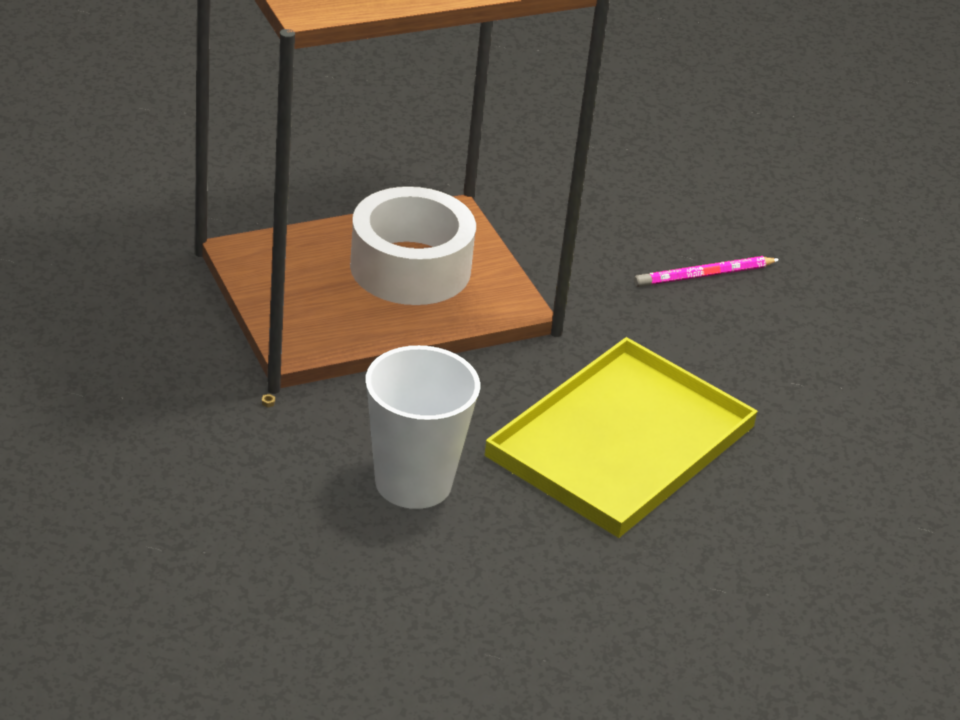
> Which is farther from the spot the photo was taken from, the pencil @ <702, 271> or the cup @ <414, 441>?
pencil
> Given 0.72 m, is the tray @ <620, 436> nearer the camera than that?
no
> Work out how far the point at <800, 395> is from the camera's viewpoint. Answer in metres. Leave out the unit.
1.83
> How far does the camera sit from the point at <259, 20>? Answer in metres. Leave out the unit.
2.22
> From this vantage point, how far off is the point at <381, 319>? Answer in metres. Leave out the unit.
1.83
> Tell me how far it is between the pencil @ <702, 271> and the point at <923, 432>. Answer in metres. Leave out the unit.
0.25
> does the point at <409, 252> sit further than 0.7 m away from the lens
yes
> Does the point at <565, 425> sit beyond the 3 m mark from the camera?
no
